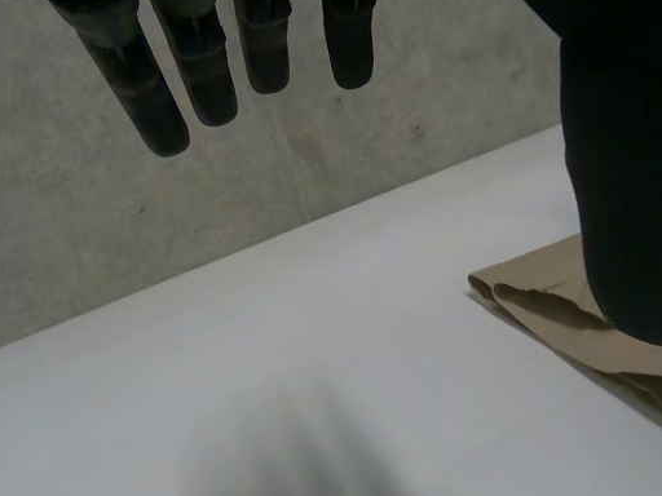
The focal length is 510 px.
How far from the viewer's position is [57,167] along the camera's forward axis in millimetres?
643

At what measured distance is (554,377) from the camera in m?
0.35

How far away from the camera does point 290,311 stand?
21.27 inches

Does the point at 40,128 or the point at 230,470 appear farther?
the point at 40,128

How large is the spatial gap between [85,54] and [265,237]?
1.041 ft

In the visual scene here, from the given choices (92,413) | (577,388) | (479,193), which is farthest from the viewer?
(479,193)

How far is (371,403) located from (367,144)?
18.78 inches

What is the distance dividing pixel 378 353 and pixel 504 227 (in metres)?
0.26

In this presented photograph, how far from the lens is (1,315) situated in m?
0.65

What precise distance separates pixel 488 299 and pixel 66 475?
0.37 meters

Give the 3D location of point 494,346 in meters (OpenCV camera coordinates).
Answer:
(0.131, 0.079, 0.398)

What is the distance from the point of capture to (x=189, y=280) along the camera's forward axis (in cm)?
68.5

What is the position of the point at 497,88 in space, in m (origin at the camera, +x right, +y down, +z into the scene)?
(0.275, -0.264, 0.827)

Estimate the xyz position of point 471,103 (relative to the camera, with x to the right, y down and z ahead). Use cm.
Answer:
(22.9, -23.4, 81.7)

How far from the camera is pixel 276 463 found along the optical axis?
0.36 meters

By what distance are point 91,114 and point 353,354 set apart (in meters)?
0.45

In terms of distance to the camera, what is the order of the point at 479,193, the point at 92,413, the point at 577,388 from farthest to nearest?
the point at 479,193 → the point at 92,413 → the point at 577,388

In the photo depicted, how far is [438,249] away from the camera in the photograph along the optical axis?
0.58m

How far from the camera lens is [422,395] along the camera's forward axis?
37.3 cm

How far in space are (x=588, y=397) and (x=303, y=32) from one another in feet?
1.93

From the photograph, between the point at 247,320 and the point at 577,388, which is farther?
the point at 247,320

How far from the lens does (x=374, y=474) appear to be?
1.060 feet
